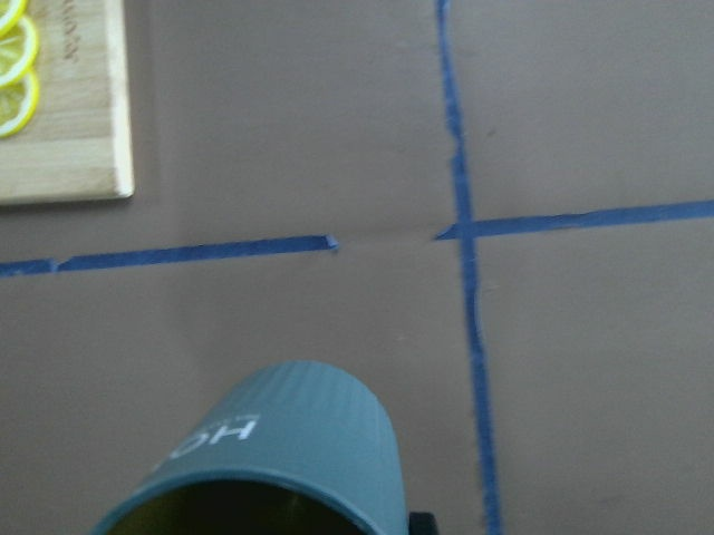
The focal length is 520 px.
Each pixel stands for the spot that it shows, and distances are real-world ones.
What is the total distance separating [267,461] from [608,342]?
0.262 meters

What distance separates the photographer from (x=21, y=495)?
1.154ft

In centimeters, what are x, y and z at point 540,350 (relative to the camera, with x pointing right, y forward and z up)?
(11.0, 31.3, -5.1)

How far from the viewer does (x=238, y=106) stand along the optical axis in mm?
327

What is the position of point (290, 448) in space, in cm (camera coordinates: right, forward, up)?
(-1.5, 11.5, -4.1)

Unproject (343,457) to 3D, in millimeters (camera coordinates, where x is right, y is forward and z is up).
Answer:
(-4, 119, -44)

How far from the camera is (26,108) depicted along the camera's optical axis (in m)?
0.321

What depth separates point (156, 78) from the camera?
1.086ft

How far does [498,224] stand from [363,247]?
8.4 cm

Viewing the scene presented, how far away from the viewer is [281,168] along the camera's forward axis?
326 millimetres

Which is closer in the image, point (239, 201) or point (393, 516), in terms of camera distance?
point (393, 516)

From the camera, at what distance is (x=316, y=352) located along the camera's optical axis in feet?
1.071

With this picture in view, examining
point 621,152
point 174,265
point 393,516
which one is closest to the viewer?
point 393,516

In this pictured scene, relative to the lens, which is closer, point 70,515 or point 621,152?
point 621,152

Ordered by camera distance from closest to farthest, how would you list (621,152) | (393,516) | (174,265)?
(393,516) → (621,152) → (174,265)

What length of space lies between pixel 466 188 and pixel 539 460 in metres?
0.172

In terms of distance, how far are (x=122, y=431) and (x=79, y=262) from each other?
0.116 m

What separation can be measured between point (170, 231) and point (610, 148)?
0.910 ft

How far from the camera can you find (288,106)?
12.78 inches

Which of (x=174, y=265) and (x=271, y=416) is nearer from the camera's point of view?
(x=271, y=416)

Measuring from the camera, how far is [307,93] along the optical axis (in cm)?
32.3

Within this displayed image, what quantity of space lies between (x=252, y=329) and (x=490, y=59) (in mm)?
223

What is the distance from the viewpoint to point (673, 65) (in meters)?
0.302
